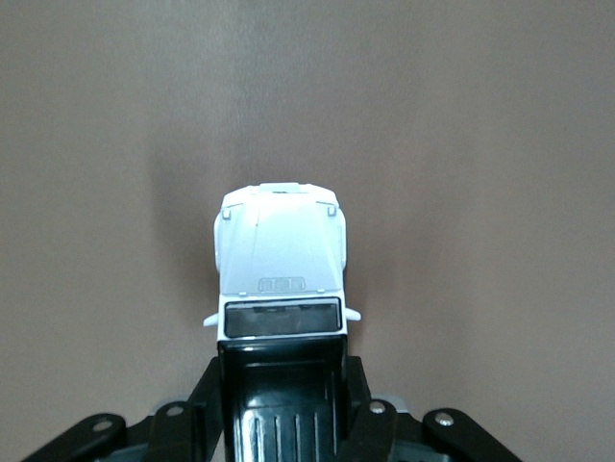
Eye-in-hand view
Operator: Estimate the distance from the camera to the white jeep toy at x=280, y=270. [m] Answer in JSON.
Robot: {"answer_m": 0.139}
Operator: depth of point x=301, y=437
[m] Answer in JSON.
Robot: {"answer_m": 0.128}
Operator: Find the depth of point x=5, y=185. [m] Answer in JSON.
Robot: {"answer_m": 0.157}
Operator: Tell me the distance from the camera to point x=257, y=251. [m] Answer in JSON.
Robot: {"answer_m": 0.140}
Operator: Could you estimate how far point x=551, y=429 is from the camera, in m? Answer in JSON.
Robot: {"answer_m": 0.187}
